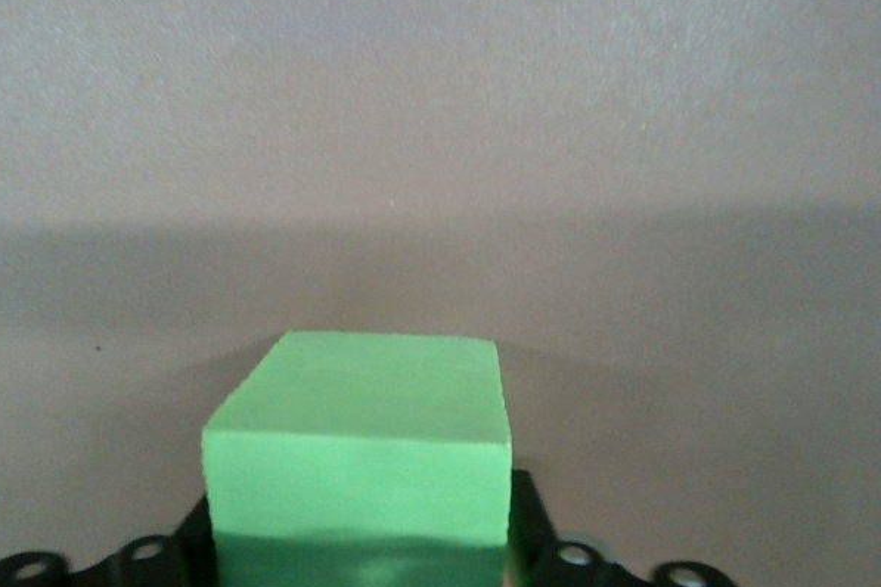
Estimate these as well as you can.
[request] tool tip to the bright green block at (359, 450), distance please
(Unit: millimeters) Format: JSON
[reply] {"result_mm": 65}
